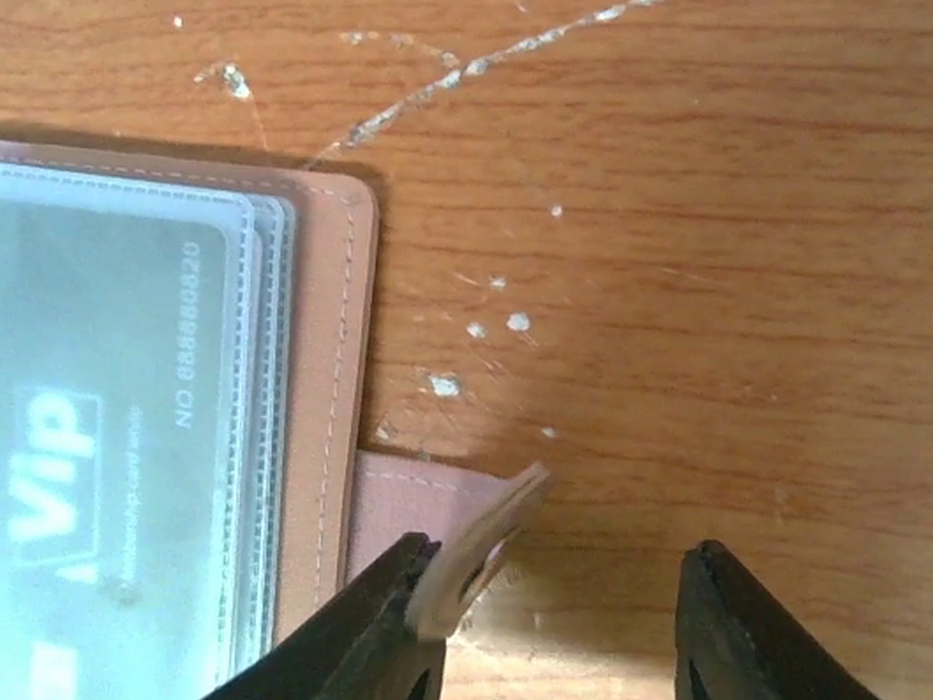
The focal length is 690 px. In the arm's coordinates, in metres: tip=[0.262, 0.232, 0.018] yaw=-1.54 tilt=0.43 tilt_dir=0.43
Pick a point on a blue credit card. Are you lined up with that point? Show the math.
Blue credit card: at (122, 282)
Where the gripper would land: (579, 542)
Error right in the image ~ -0.075 m
Error up in the image ~ 0.040 m
Image right, in the arm's axes = (cos(yaw), sin(yaw)) = (cos(-1.54), sin(-1.54)) = (0.031, -1.000)
Image up, in the arm's axes = (-sin(yaw), cos(yaw)) = (1.000, 0.031)
Move = error right * image right + error up * image up = -0.075 * (0.031, -1.000) + 0.040 * (1.000, 0.031) = (0.038, 0.076) m
Target = tip + move = (0.262, 0.232) + (0.038, 0.076) = (0.300, 0.308) m
Distance to move = sqrt(0.038**2 + 0.076**2) = 0.085 m
Lined up (within 0.02 m)? 0.085 >= 0.02, so no
